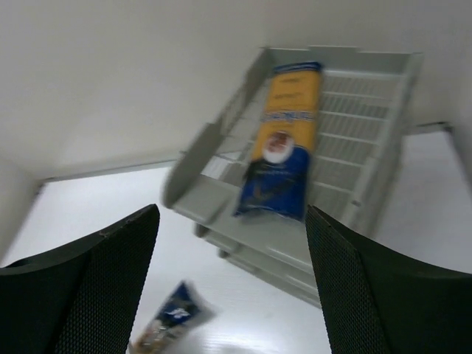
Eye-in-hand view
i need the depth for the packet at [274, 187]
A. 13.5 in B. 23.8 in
A
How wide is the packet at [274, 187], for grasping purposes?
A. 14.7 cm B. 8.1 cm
B
